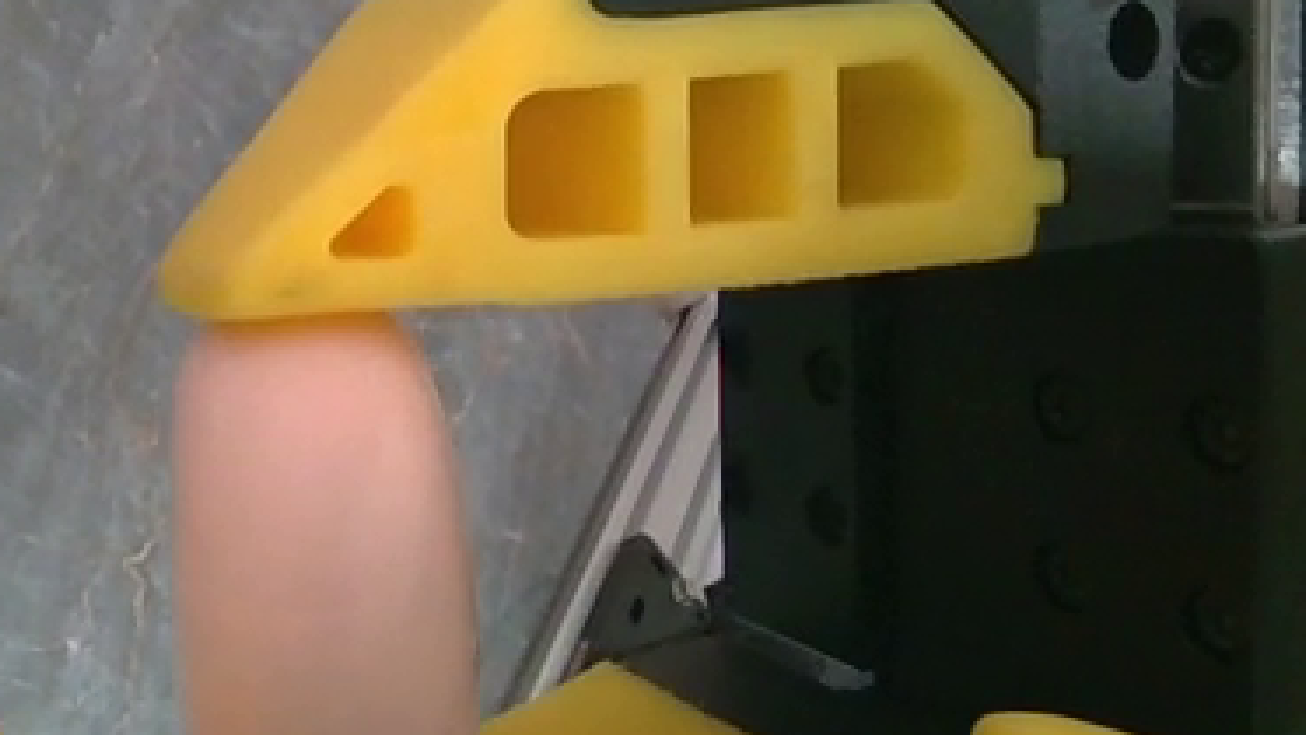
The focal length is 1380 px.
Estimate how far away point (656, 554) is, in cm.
63.0
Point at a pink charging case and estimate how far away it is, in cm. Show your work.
Position in the image: (334, 649)
Endpoints: (176, 640), (474, 623)
Span in the image = √((474 - 176)² + (640 - 623)²) = 298 px
Real span ≈ 2.0 cm
Depth = focal length × real span / span in the image = 1380 × 2.0 / 298 = 9.3 cm
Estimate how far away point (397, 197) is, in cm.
9.6
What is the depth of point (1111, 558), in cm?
12.3
